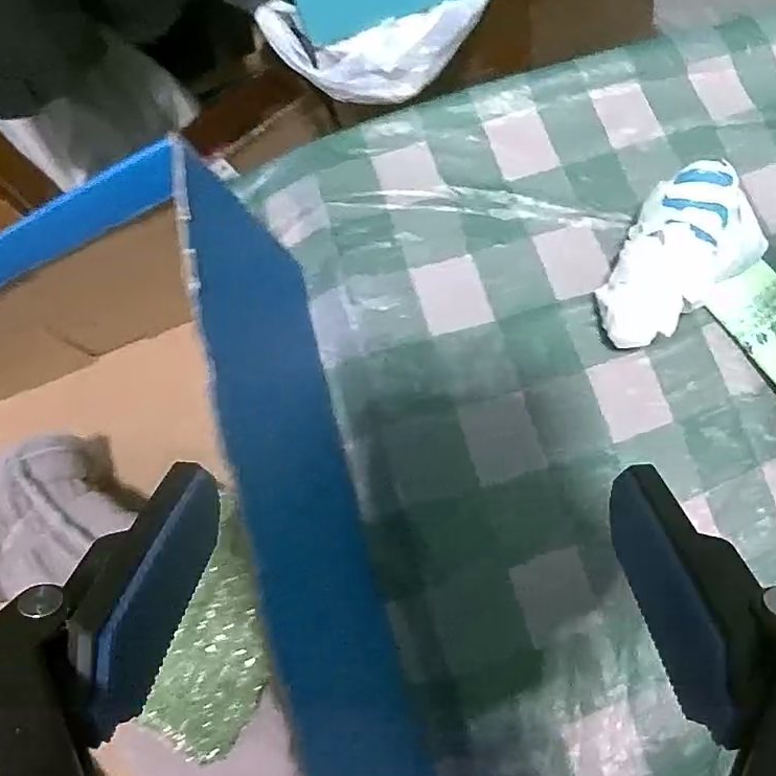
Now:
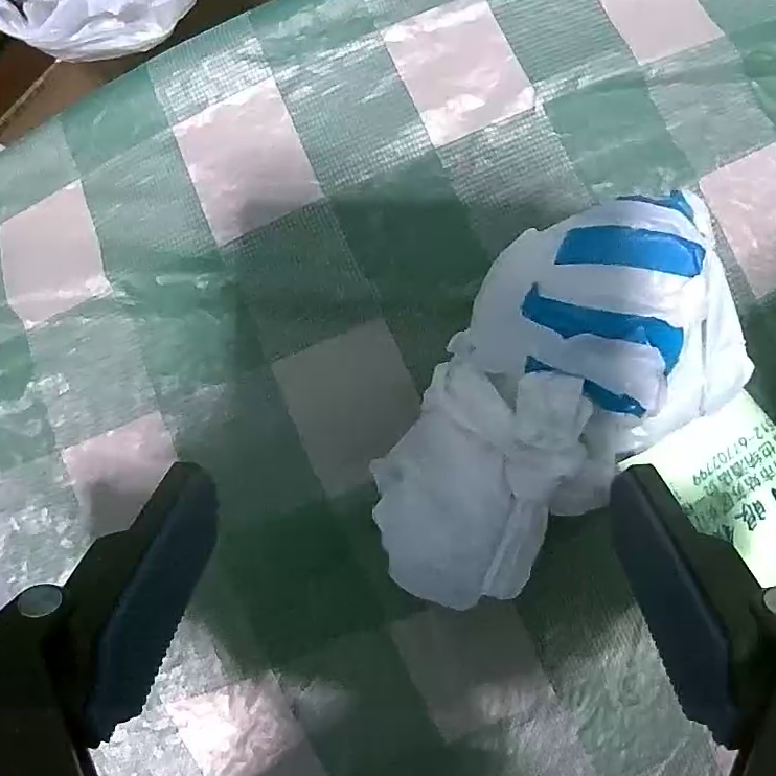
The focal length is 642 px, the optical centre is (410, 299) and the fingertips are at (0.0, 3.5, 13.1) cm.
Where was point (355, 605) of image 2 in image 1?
[568, 360]
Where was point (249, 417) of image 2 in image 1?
[520, 261]
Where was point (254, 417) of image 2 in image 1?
[523, 261]
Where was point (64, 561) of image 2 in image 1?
[402, 325]
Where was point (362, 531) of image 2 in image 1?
[578, 320]
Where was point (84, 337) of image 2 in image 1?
[425, 215]
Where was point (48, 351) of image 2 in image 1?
[402, 220]
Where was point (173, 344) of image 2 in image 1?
[479, 223]
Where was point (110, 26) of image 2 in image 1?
[376, 80]
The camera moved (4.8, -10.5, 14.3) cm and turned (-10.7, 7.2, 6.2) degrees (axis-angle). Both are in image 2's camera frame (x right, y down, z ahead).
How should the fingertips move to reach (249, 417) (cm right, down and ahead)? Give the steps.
In image 1: (520, 261)
Lens distortion: small
Without the rotation = (520, 261) rotated by (10.7, -7.2, -6.2) degrees = (429, 132)
Shift in y = 132 - 417 = -285 px
Pixels from centre = 132 - 299 = -167 px
Depth = (focal length * move down - pixels from centre * move ahead) / shift = (642 * (-10.5) - (-167) * 14.3) / (-285) = (-6741 - (-2388.1)) / (-285) = -4352.9 / (-285) = 15.3 cm
Right of the camera: about -4.0 cm
Down from the camera: about 2.9 cm
From the fingertips = (right, down, depth) - fingertips = (-4.0, 2.9, 15.3) - (0.0, 3.5, 13.1) = (-4.0, -0.6, 2.2) cm
Between the fingers? no
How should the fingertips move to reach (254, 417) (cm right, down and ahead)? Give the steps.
In image 1: (523, 261)
Lens distortion: small
Without the rotation = (523, 261) rotated by (10.7, -7.2, -6.2) degrees = (432, 131)
Shift in y = 131 - 417 = -286 px
Pixels from centre = 131 - 299 = -168 px
Depth = (focal length * move down - pixels from centre * move ahead) / shift = (642 * (-10.5) - (-168) * 14.3) / (-286) = (-6741 - (-2402.4)) / (-286) = -4338.6 / (-286) = 15.2 cm
Right of the camera: about -3.8 cm
Down from the camera: about 2.9 cm
From the fingertips = (right, down, depth) - fingertips = (-3.8, 2.9, 15.2) - (0.0, 3.5, 13.1) = (-3.8, -0.6, 2.1) cm
Between the fingers? no
